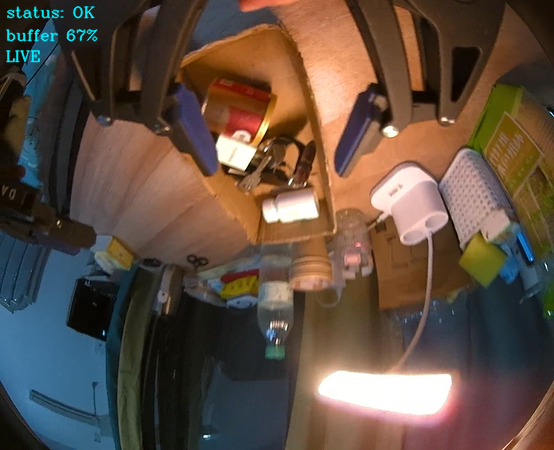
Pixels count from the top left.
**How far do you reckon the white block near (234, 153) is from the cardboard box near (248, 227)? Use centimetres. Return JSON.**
{"estimate_cm": 12.2}

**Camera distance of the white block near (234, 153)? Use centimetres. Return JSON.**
{"estimate_cm": 21.1}

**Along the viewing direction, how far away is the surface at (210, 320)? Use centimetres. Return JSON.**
{"estimate_cm": 101.4}

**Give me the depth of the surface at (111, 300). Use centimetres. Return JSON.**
{"estimate_cm": 127.2}

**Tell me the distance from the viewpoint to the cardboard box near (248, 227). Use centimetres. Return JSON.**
{"estimate_cm": 30.4}

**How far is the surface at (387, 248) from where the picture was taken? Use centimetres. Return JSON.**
{"estimate_cm": 33.6}

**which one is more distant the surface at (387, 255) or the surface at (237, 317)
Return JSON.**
{"estimate": "surface at (237, 317)"}

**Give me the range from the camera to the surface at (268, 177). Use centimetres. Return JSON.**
{"estimate_cm": 25.6}

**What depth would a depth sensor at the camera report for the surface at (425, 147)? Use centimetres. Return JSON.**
{"estimate_cm": 22.8}

